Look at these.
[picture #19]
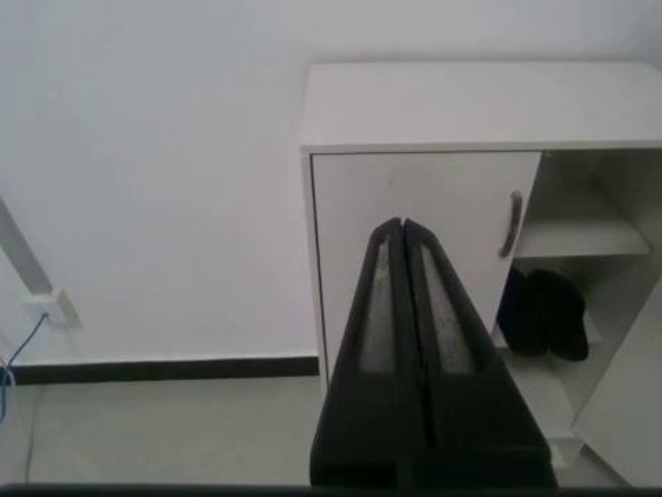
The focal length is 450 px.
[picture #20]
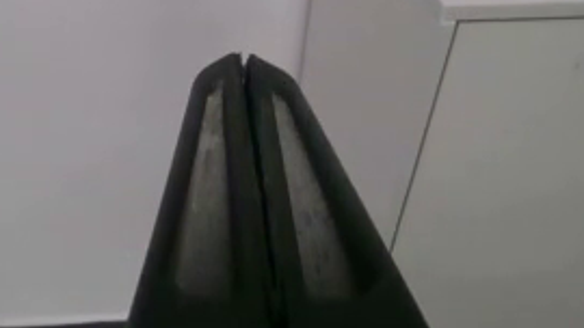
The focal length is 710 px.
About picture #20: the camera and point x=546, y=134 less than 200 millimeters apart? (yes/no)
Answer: no
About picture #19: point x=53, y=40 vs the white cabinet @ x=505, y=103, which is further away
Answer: point x=53, y=40
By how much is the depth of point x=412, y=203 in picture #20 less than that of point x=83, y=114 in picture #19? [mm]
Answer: 234
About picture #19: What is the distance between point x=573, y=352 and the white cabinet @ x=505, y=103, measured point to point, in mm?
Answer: 451
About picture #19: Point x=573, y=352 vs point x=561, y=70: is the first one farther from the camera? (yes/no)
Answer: yes
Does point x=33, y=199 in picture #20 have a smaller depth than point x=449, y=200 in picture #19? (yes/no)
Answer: no
